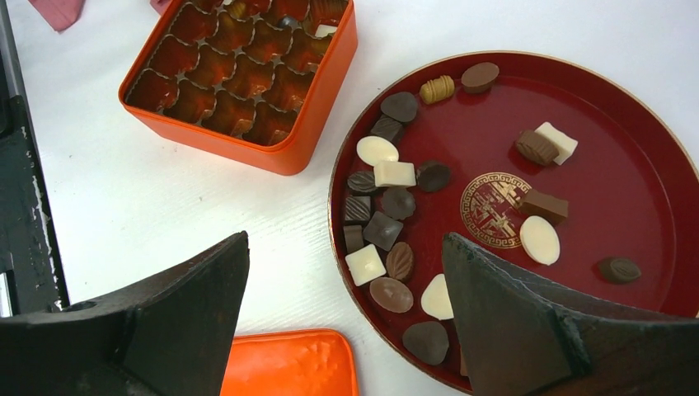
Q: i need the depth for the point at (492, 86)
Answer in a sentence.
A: The camera is separated from the point at (492, 86) by 35.3 centimetres.
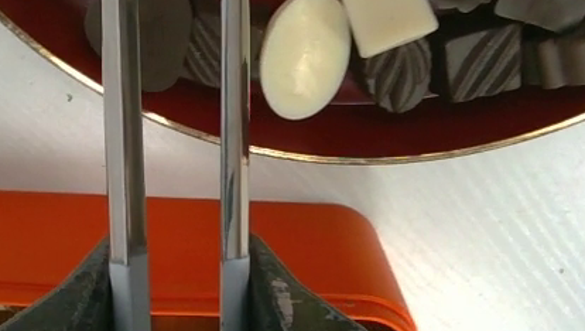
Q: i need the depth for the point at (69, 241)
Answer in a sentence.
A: The camera is separated from the point at (69, 241) by 19.9 centimetres.
